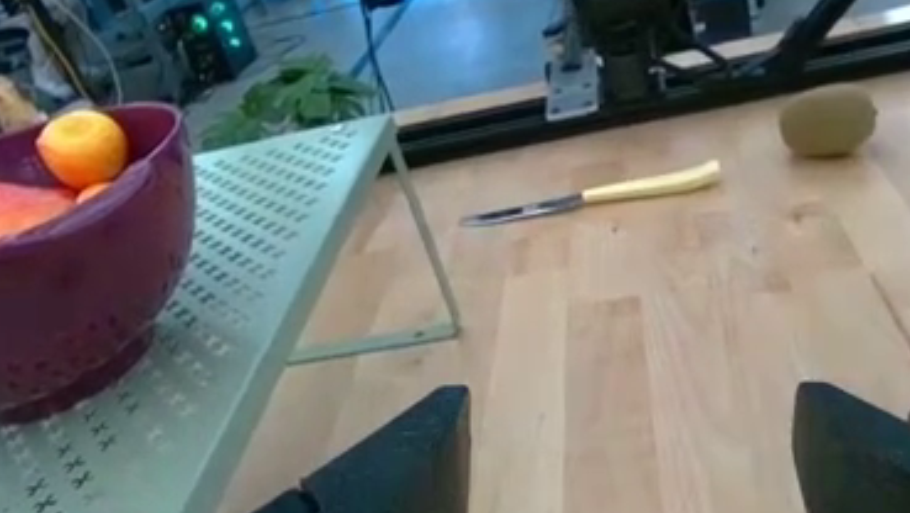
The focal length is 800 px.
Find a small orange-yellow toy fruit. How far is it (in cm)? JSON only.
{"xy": [85, 149], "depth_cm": 30.6}
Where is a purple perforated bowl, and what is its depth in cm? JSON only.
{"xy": [8, 336], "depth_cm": 22.2}
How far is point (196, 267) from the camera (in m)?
0.344
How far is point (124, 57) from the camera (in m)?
4.273
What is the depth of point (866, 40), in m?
0.775
